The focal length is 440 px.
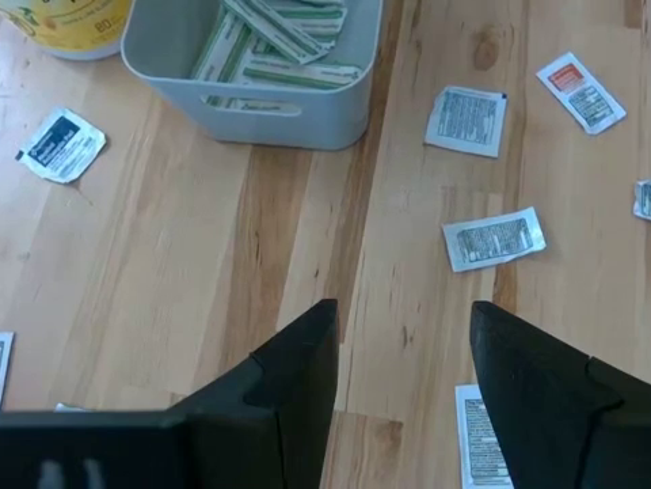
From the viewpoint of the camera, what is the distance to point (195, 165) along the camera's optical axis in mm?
318

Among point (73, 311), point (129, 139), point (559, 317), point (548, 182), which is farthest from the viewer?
point (129, 139)

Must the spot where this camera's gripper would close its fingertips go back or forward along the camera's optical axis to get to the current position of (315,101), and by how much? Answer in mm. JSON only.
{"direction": "forward", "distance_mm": 135}

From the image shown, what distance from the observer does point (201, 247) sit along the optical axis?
0.991 feet

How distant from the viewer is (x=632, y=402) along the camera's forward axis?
2.21 inches

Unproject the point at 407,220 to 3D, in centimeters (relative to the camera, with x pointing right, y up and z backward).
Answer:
(5.5, 1.6, -28.7)

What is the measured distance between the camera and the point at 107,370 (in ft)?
0.950

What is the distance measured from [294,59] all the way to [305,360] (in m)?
0.285

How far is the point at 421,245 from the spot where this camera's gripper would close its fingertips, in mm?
180

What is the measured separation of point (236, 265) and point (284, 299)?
0.039m

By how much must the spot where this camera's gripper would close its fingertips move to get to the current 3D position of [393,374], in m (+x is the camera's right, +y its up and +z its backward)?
(0.021, -0.059, -0.157)

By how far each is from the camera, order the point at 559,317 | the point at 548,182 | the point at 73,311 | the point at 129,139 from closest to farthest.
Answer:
the point at 559,317, the point at 548,182, the point at 73,311, the point at 129,139

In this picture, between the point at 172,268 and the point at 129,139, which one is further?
the point at 129,139

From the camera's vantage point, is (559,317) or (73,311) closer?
(559,317)

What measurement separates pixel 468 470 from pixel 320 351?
0.215 metres

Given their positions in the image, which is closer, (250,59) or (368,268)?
(368,268)

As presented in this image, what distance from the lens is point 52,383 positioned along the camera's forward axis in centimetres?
29.2

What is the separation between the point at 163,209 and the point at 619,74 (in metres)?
0.335

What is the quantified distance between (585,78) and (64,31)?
36.4 centimetres

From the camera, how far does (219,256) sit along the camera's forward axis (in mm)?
299

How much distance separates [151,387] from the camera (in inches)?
11.14

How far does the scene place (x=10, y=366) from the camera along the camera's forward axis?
29.8 cm

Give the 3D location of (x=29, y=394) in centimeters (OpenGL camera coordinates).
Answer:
(-18.4, -9.4, -29.2)

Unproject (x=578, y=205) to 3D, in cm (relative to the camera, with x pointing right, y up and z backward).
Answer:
(16.7, 2.6, -27.4)

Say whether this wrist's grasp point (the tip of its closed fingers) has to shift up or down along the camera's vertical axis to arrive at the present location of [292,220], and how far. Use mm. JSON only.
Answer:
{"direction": "up", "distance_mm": 36}

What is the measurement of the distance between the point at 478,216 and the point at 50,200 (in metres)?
0.295

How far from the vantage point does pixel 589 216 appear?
271 mm
